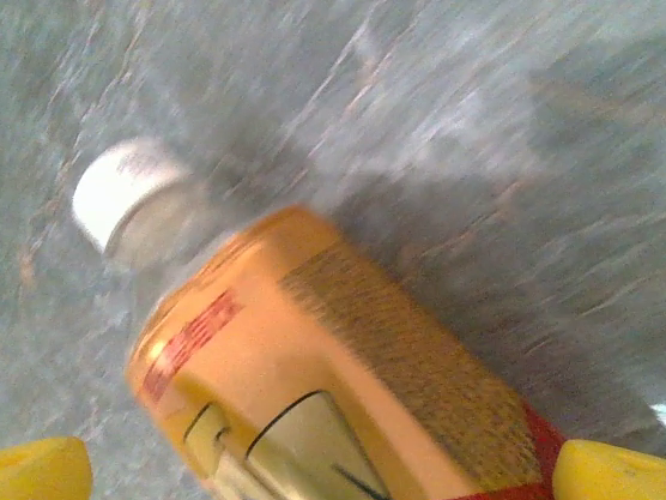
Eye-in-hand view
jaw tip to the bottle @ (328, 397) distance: 16 millimeters
